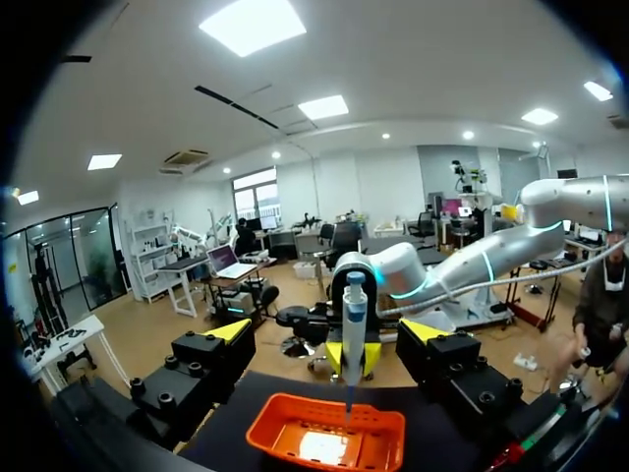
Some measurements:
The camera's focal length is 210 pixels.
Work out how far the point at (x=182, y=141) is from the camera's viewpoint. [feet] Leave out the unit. 7.5
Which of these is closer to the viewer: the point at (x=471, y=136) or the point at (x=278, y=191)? point at (x=471, y=136)
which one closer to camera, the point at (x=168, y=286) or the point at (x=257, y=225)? point at (x=168, y=286)
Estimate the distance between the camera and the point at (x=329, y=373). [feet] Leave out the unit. 4.7
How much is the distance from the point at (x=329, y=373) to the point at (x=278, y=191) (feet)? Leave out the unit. 15.8
